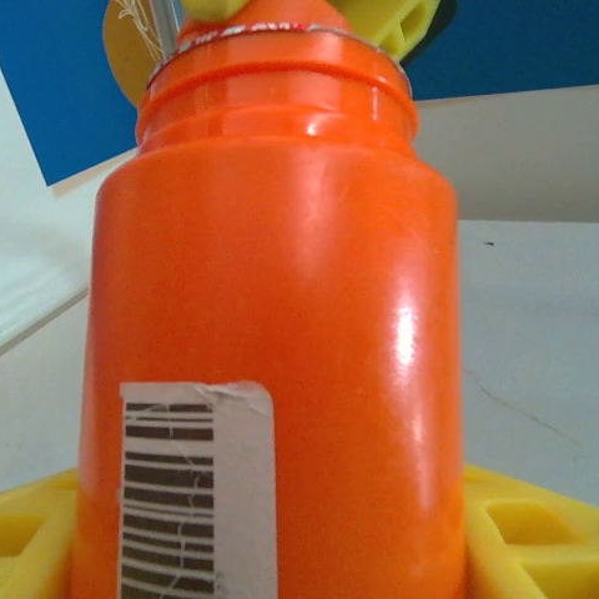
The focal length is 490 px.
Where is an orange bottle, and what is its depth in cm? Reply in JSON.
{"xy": [271, 427], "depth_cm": 5.1}
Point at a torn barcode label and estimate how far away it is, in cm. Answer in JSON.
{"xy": [199, 539], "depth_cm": 5.1}
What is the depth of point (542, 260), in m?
0.457
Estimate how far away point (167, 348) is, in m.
0.053
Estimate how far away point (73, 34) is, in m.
0.550
